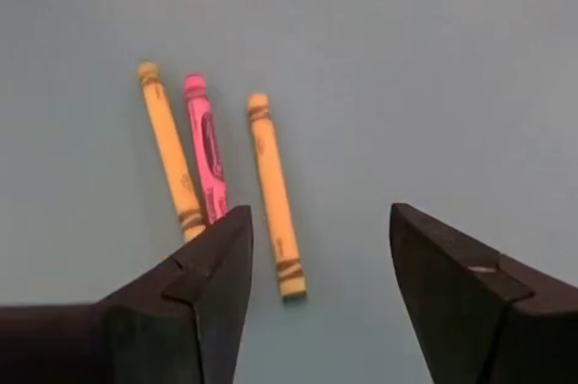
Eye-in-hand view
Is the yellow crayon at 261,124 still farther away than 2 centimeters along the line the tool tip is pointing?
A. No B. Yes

B

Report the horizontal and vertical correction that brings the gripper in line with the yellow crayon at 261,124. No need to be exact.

2 centimeters to the left; 1 centimeter up

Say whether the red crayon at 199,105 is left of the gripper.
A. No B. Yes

B

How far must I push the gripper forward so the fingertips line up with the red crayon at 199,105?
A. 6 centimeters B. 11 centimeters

A

